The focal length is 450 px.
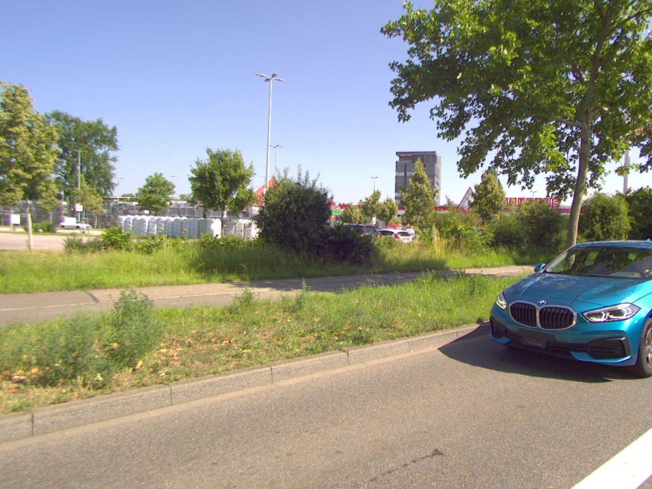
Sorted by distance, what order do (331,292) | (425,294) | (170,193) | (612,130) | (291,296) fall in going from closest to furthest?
(425,294) < (291,296) < (331,292) < (612,130) < (170,193)

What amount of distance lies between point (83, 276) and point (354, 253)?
8.86 metres

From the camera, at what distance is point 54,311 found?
8342 millimetres

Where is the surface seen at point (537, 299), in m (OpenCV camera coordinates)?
(2.44, 0.61, 5.04)

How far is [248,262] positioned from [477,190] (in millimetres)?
25410

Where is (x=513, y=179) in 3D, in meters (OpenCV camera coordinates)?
(6.89, -2.30, 16.11)

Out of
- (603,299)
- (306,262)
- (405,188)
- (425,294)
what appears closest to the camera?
(603,299)

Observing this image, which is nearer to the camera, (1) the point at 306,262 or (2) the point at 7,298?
(2) the point at 7,298

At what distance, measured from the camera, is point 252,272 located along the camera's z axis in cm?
1412

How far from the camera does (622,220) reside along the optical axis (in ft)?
90.9

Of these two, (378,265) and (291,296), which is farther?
(378,265)

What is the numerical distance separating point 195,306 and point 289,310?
1.74 metres

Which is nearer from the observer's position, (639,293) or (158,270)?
(639,293)

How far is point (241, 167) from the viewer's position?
3619 centimetres

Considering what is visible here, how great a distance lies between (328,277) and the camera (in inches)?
567

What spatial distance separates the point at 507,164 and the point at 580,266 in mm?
8115

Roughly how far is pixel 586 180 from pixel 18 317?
15.4 meters

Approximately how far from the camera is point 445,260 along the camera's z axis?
60.9ft

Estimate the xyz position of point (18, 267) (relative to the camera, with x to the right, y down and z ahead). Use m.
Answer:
(-7.25, 0.53, 11.39)

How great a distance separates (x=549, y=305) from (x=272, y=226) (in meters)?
12.3

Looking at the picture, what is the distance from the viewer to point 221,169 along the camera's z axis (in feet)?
116

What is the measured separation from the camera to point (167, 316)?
768cm

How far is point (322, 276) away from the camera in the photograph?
14.6 m
